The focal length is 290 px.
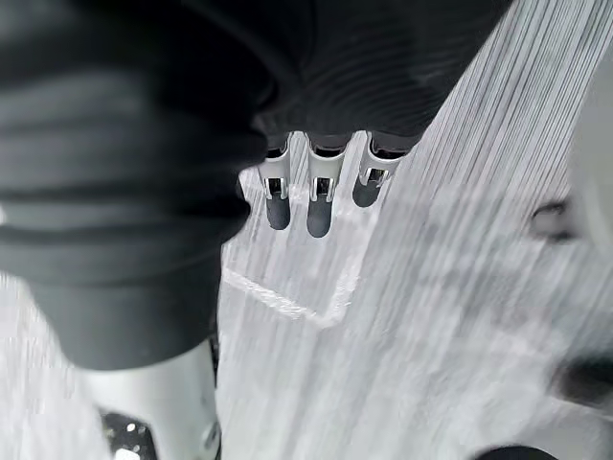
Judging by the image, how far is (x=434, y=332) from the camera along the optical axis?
0.534 m

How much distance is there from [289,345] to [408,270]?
340 mm

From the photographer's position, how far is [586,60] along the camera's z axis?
0.407m

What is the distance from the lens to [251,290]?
75.5 centimetres

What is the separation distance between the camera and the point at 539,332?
0.455 meters

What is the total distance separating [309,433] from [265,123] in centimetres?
78.3

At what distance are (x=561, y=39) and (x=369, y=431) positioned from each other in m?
0.773

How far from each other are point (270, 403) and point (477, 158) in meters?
0.719

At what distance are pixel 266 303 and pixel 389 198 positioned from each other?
1.285ft

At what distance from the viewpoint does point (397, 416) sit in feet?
1.892

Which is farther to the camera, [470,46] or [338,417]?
[338,417]

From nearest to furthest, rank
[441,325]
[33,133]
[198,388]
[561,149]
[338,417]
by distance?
[33,133]
[198,388]
[561,149]
[441,325]
[338,417]

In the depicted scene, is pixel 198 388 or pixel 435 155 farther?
pixel 435 155

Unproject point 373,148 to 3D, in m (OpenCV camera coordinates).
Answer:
(0.032, -0.041, 0.126)

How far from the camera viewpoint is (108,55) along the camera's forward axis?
0.036m

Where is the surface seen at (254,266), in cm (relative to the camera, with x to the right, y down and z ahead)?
(-11.6, 6.4, 74.7)

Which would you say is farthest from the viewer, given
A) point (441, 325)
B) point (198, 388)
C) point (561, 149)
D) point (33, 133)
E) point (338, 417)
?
point (338, 417)

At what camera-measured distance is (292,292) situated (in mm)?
689

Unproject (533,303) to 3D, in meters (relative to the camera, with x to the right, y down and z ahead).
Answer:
(0.375, 0.097, 0.457)

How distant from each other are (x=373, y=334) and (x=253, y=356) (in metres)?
0.341

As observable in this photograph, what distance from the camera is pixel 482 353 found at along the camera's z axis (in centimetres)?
49.7

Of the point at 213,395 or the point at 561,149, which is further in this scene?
the point at 561,149

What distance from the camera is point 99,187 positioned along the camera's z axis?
1.62 inches
